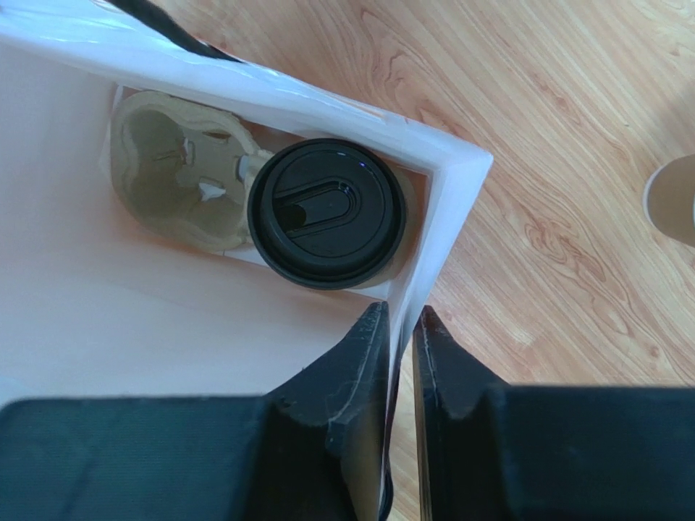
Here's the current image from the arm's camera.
**Question:** How far is the fingertip position from the takeout coffee at (325,213)?
**Answer:** 7.0 centimetres

